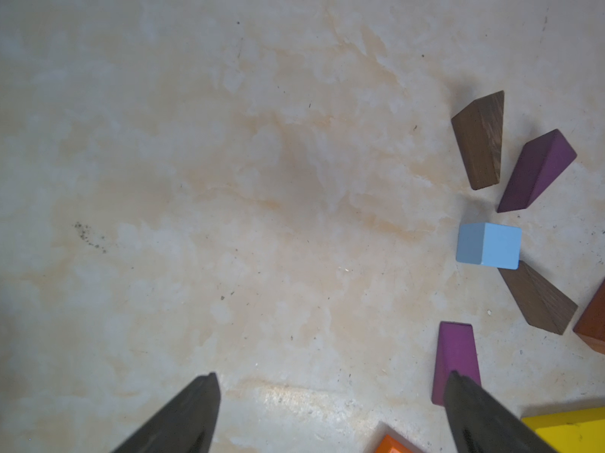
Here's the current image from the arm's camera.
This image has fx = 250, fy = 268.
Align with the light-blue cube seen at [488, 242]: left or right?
Right
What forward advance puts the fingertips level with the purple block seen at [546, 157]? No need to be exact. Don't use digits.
Thirteen centimetres
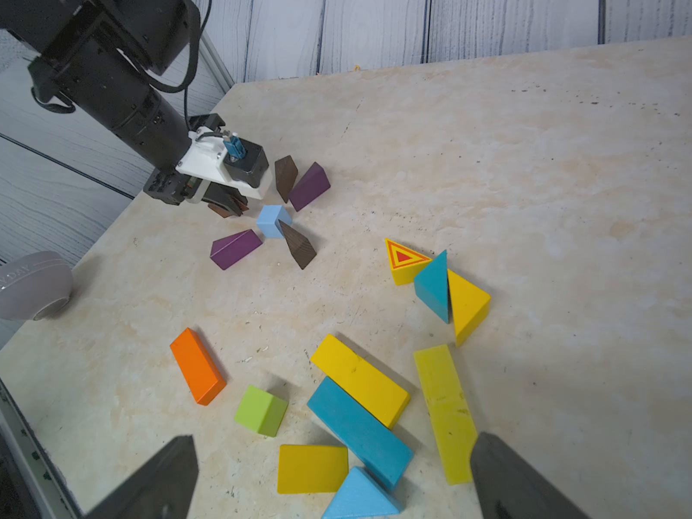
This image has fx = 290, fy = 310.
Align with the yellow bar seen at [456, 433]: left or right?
Right
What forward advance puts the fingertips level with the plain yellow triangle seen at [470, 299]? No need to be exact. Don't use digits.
Fourteen centimetres
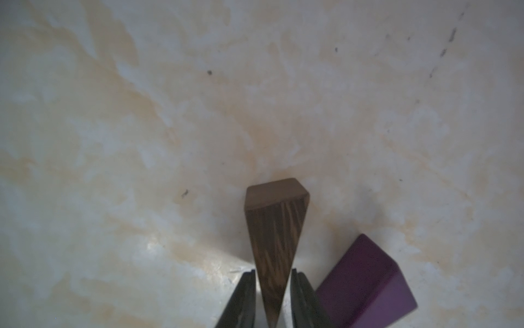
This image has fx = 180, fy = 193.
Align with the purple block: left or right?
Right
